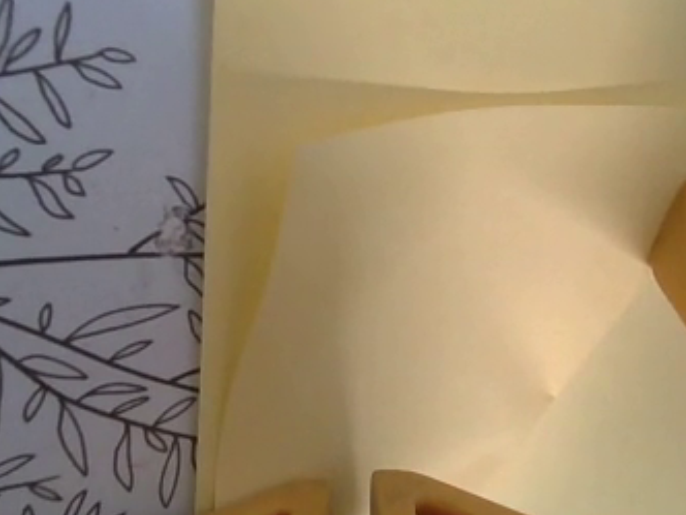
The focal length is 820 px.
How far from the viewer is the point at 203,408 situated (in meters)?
0.081

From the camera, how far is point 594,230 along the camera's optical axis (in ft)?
0.356

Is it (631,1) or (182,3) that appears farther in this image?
(631,1)

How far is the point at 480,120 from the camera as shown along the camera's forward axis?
0.089 meters

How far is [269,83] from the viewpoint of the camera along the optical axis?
7.2 cm

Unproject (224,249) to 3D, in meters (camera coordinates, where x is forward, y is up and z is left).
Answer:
(0.076, 0.001, 0.011)

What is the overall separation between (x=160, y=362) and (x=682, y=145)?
80mm

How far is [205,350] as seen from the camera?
79mm

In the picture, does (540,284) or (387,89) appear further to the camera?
(540,284)

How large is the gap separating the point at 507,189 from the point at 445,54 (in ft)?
0.065

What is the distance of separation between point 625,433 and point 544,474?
0.066ft

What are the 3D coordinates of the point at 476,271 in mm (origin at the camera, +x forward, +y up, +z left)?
(97, -2, -16)

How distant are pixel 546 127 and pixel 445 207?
17 millimetres

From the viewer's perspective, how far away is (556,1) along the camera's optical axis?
0.297 ft

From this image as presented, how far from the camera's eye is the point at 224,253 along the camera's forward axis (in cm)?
7.6

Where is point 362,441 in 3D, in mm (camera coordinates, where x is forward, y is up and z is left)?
(95, -21, -2)

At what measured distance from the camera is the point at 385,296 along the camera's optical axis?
0.090m

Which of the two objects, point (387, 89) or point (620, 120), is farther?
point (620, 120)

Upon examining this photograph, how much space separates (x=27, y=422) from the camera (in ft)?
0.229

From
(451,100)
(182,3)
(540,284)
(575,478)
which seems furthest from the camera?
(575,478)

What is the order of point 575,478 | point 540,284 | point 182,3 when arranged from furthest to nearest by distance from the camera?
1. point 575,478
2. point 540,284
3. point 182,3

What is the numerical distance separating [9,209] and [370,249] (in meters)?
0.037
